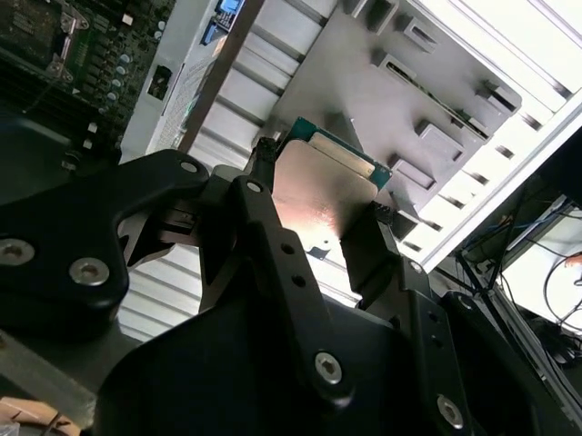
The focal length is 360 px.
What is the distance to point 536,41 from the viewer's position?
1.155ft

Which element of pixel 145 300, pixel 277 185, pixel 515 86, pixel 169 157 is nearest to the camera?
pixel 169 157

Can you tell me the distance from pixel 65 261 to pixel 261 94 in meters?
0.348

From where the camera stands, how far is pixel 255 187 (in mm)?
111

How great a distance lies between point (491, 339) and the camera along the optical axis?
0.098 m

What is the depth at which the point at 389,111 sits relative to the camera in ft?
1.257

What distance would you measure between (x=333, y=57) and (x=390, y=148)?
11.7 cm

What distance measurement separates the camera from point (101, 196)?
8.0 centimetres

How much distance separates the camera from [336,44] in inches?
13.80

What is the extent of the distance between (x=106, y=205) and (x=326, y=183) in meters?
0.084

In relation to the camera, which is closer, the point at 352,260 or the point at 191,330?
the point at 191,330

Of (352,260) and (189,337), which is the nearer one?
(189,337)

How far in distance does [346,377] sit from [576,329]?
209.1 cm

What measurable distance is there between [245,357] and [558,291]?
1823 mm

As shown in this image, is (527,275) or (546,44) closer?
(546,44)

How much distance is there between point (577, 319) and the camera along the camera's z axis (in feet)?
5.134

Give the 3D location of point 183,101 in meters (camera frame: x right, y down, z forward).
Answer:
(-0.084, -0.091, 0.284)

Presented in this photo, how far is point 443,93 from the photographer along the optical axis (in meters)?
0.373

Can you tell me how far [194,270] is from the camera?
0.510m

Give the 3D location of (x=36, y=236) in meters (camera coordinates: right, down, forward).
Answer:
(-0.045, 0.004, 0.064)

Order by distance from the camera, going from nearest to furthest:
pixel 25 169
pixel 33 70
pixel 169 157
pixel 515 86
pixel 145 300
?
pixel 169 157
pixel 25 169
pixel 33 70
pixel 515 86
pixel 145 300

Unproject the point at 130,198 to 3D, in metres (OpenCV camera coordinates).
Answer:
(-0.037, -0.004, 0.084)

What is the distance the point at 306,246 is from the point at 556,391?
4.193ft
